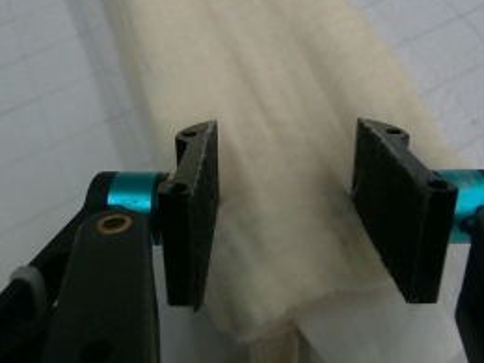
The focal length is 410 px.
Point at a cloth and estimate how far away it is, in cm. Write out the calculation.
Location: (255, 53)
Edges: (154, 137), (391, 56)
Apparent size = √((391 − 154)² + (137 − 56)²) = 250 px
True size ≈ 8.2 cm
Distance from the camera = focal length × true size ÷ apparent size = 410 × 8.2 ÷ 250 = 13.4 cm
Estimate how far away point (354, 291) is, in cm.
10.3
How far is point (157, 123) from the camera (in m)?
0.127
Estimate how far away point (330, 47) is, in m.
0.137
